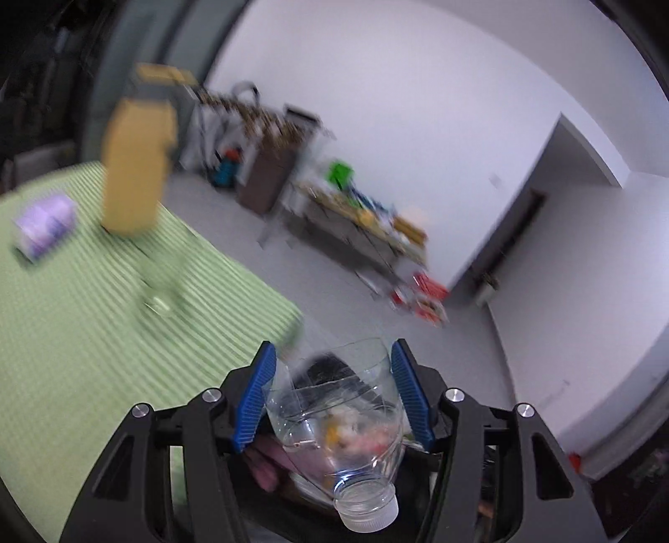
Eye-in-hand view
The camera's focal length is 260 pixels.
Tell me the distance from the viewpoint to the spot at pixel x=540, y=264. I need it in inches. approx. 89.7 inches
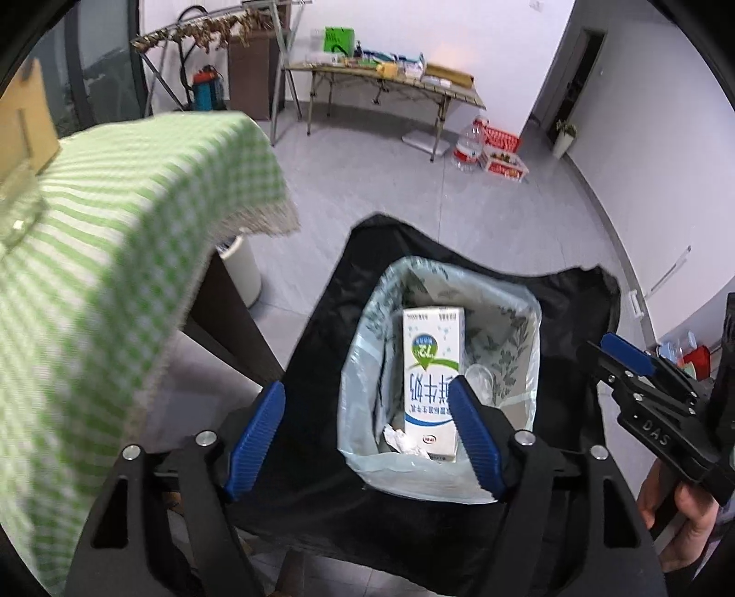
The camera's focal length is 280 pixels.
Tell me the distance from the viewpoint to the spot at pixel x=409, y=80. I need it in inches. approx. 44.8 inches
